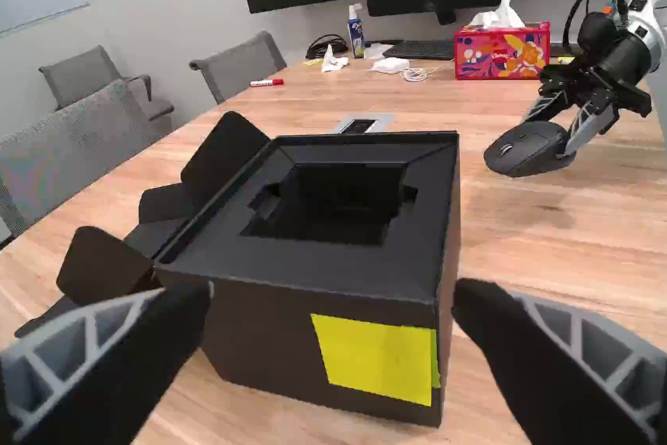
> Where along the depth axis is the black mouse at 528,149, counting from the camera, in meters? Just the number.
0.410
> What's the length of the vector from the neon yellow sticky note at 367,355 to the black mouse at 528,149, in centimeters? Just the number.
29.3
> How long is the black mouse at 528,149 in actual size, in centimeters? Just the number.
9.2
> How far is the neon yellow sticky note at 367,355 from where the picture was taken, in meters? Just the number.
0.249
